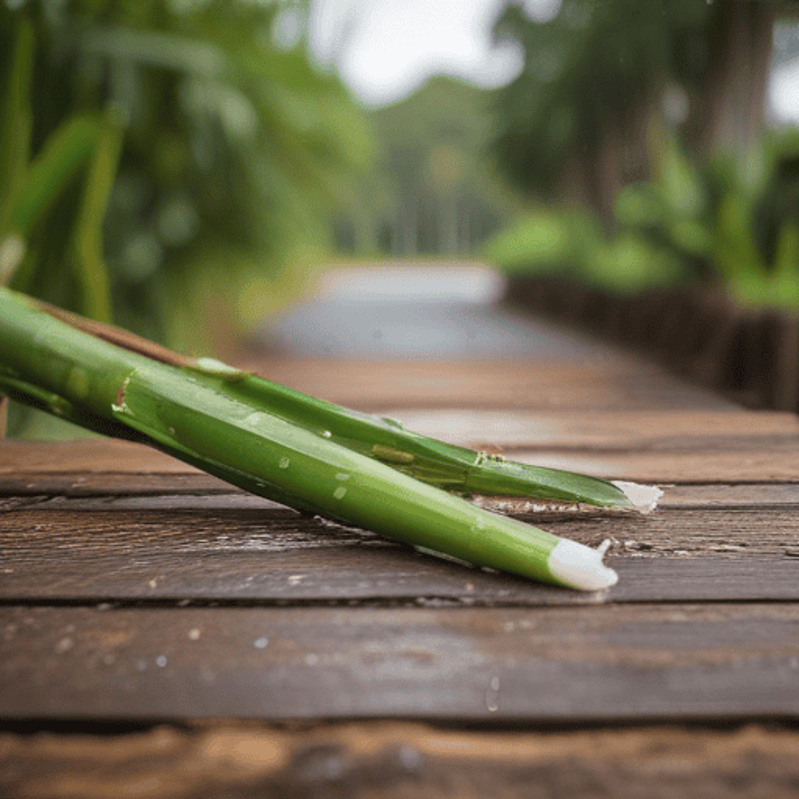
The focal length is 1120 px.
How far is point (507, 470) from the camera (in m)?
0.802
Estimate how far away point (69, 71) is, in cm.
133.9
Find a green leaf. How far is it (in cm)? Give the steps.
Position in the image: (95, 220)
Edges: (89, 316), (110, 111)
Span in the image = √((110 - 89)² + (316 - 111)²) = 206 px
True span ≈ 20.0 cm
Distance = focal length · true span / span in the image = 1120 · 20.0 / 206 = 108.7 cm
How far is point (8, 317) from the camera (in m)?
0.818
